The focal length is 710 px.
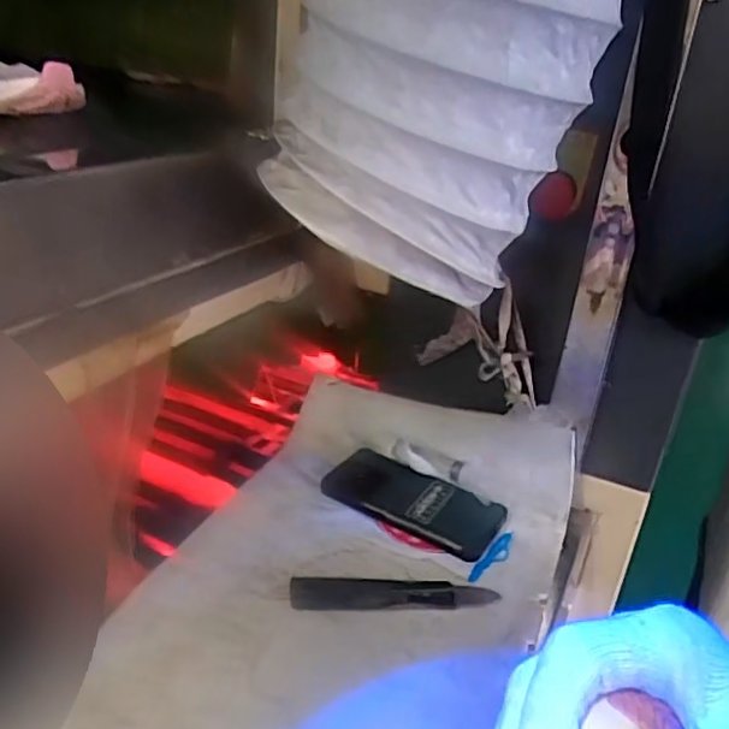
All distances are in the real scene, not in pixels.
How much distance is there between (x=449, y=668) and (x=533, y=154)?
0.368 m

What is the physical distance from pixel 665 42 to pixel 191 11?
403mm

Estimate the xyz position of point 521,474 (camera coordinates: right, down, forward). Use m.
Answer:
(0.147, 0.103, 0.669)

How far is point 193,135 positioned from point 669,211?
591 mm

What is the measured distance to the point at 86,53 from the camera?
0.755 meters

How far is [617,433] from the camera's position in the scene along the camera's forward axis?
0.699 metres

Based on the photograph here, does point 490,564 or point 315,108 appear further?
point 490,564

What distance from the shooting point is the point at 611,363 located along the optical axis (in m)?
0.658

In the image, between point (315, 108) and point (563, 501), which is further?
point (563, 501)

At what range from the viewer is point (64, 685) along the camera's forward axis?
46.2cm

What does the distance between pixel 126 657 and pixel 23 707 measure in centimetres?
6.7

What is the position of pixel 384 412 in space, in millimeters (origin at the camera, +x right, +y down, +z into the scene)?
(21, 51, 762)

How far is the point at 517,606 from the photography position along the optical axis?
0.590 m

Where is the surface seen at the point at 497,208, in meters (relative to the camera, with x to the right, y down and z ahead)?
(0.093, -0.109, 0.499)

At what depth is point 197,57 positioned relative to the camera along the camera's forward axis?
0.718m

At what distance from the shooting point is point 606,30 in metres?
0.458

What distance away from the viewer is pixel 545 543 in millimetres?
668

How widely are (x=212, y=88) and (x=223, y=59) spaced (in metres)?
0.072

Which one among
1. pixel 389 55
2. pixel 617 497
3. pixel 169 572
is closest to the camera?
pixel 389 55

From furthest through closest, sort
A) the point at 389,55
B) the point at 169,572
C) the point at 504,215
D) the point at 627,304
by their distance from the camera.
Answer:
the point at 627,304, the point at 169,572, the point at 504,215, the point at 389,55

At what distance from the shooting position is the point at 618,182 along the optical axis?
24.01 inches

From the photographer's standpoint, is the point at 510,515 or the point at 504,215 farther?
the point at 510,515

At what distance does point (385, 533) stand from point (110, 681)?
0.851ft
